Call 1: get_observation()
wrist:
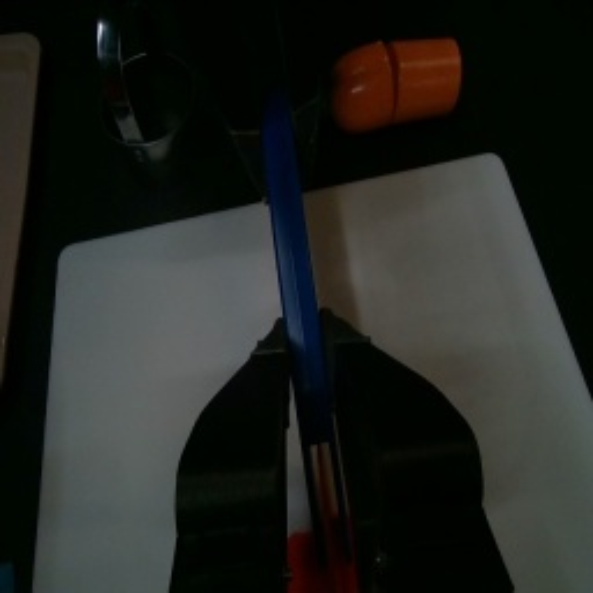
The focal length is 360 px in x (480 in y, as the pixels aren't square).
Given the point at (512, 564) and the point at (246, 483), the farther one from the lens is the point at (512, 564).
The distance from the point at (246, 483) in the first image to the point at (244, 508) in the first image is 0.004 m.
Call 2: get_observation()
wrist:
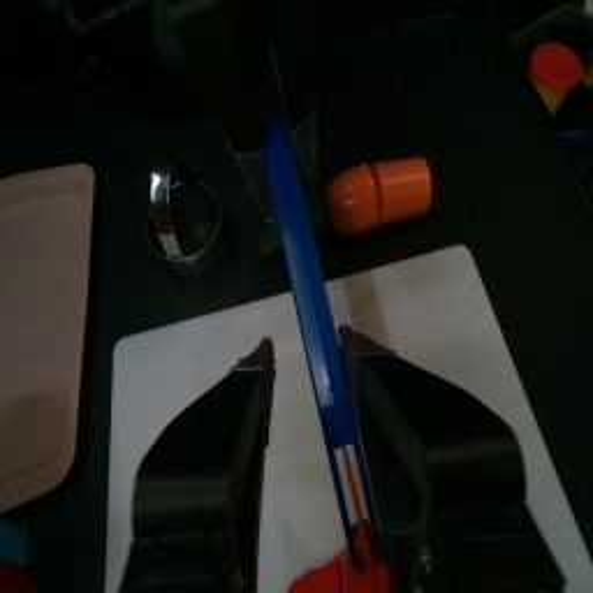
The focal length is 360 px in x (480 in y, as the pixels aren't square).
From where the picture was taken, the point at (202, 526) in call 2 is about 0.069 m away.
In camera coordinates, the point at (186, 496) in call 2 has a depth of 0.069 m.
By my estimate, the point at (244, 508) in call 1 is 0.070 m from the camera.
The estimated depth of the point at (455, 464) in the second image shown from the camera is 0.072 m.
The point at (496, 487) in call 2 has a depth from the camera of 0.072 m.
